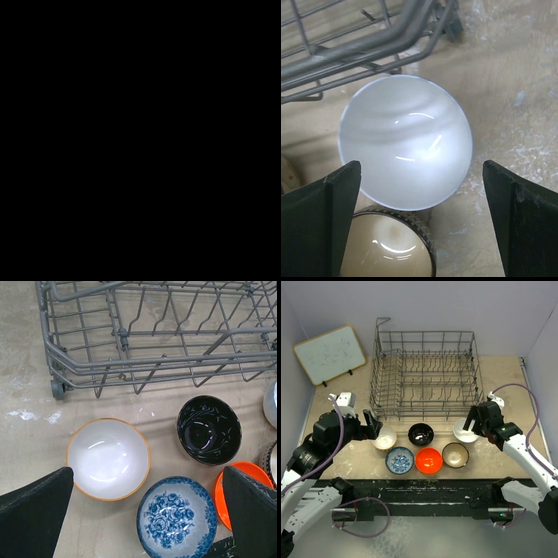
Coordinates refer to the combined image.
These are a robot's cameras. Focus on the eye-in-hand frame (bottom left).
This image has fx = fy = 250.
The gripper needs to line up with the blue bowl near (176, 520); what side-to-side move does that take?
3.3 centimetres to the right
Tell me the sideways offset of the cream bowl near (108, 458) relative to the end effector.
6.9 centimetres to the left
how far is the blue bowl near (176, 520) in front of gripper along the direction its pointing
about 7.8 centimetres
